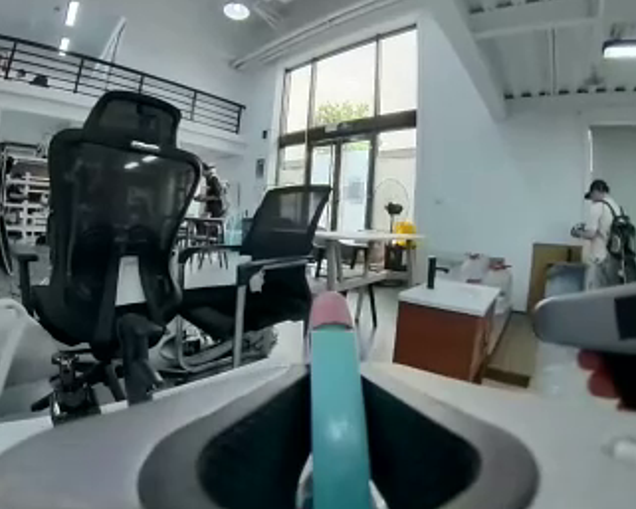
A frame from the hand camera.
Find the real distance, not the image one, between the point at (559, 260) and the point at (127, 216).
A: 4.09 m
B: 10.73 m
C: 6.63 m
A
Does the point at (258, 10) appear closer to the camera than the point at (559, 260) in this picture?
A: Yes
B: No
B
Measure how much further back the point at (70, 26) is relative to the point at (468, 288).
A: 1.78 m
B: 3.41 m
C: 6.53 m
A
Tell me how far it is between the point at (514, 321) and the point at (508, 66).
A: 1.04 m
B: 2.82 m
C: 1.71 m
D: 4.65 m
B
For the point at (508, 66) and the point at (127, 216), whose distance to the camera is larger?
A: the point at (127, 216)
B: the point at (508, 66)
B
From the camera's point of view, is the point at (514, 321) more than 6.6 m away?
A: Yes
B: No
B
